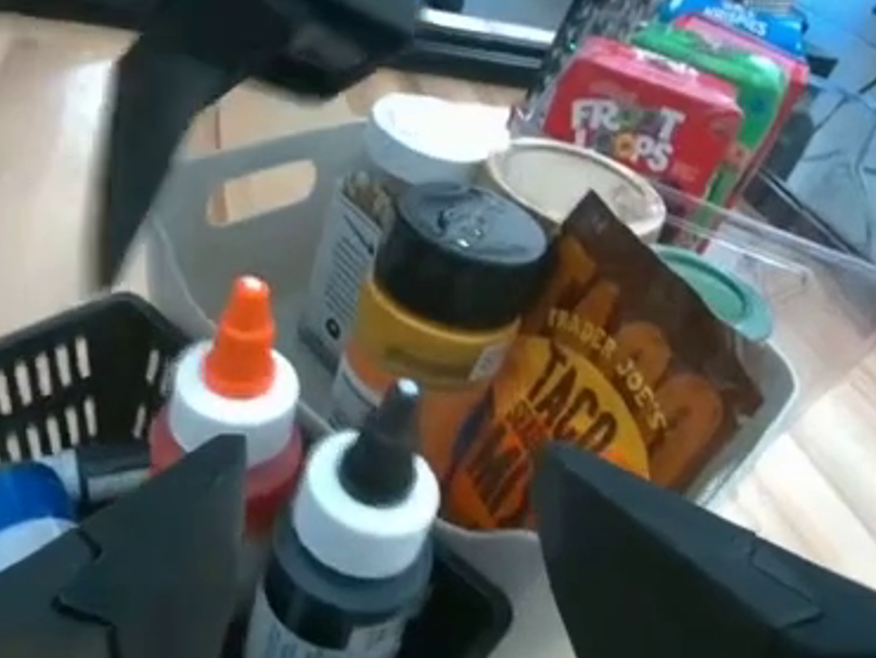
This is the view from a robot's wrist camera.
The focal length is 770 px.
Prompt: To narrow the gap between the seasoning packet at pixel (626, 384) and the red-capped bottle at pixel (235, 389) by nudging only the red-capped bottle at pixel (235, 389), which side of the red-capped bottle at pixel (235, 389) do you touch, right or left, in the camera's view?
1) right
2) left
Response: 2

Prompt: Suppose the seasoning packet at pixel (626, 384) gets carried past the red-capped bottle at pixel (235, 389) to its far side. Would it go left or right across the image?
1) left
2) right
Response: 1

